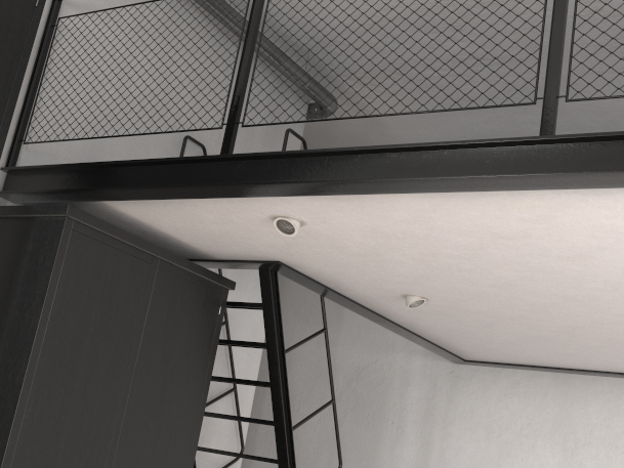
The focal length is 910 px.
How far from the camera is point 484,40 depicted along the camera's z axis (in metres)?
6.35

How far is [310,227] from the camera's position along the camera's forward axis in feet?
14.4

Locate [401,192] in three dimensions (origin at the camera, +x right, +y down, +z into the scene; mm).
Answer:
(354, -167, 3606)

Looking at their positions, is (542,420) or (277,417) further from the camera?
(542,420)

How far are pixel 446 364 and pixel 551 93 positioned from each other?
466 cm

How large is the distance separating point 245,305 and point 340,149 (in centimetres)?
205

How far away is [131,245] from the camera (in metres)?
4.79

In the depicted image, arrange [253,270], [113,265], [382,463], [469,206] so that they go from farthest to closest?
[382,463]
[253,270]
[113,265]
[469,206]

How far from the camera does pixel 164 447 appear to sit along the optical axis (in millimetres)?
5002

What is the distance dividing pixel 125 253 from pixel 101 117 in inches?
42.9

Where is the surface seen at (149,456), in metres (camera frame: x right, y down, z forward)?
(-0.87, 1.19, 4.90)

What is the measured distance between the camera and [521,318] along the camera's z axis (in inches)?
219

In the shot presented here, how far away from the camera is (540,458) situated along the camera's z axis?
702cm

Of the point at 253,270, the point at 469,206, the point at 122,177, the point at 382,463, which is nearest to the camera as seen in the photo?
the point at 469,206

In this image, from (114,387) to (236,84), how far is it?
1708mm

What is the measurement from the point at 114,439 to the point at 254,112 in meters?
2.89

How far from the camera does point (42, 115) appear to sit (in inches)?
199

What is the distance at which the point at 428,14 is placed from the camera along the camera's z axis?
614 centimetres

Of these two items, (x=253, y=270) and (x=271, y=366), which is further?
(x=253, y=270)

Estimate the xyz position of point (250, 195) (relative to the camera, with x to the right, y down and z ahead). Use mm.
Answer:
(-271, -172, 3995)

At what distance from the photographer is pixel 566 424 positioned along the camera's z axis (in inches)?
275

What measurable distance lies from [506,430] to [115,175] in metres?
4.19

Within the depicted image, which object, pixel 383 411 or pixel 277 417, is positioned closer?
pixel 277 417
